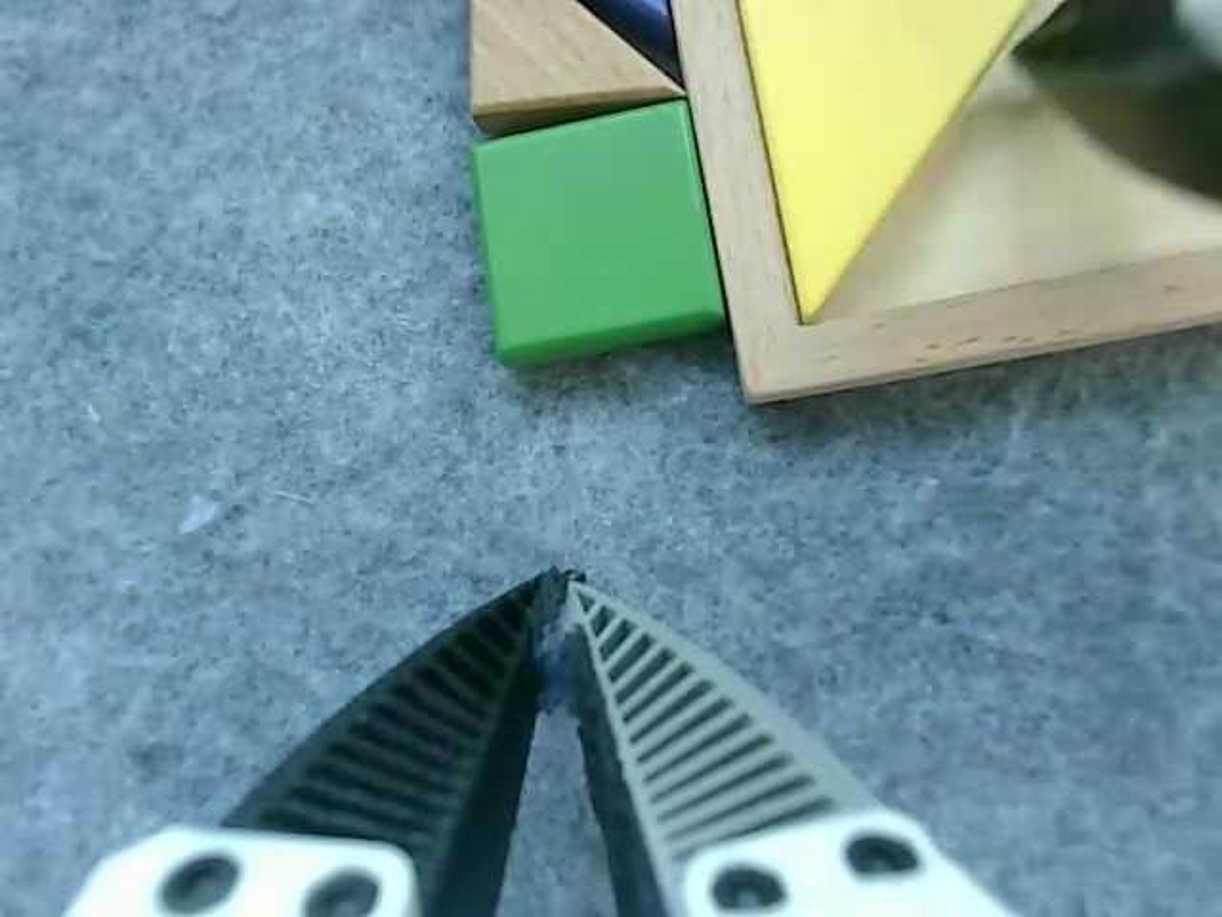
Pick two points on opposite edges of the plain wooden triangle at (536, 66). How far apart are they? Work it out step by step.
Physical size ≈ 2.8 cm
Endpoints: (470, 66), (653, 66)
Size in the image = 653 - 470 = 183 px
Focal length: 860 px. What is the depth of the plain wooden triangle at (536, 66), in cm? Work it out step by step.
Depth = focal length · physical size / size in the image = 860 · 2.8 / 183 = 13.2 cm
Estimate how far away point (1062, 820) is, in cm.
12.0
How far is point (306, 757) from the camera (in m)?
0.09
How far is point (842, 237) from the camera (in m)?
0.12
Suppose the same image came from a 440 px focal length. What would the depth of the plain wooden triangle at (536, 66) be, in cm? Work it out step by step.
Depth = focal length · physical size / size in the image = 440 · 2.8 / 183 = 6.7 cm
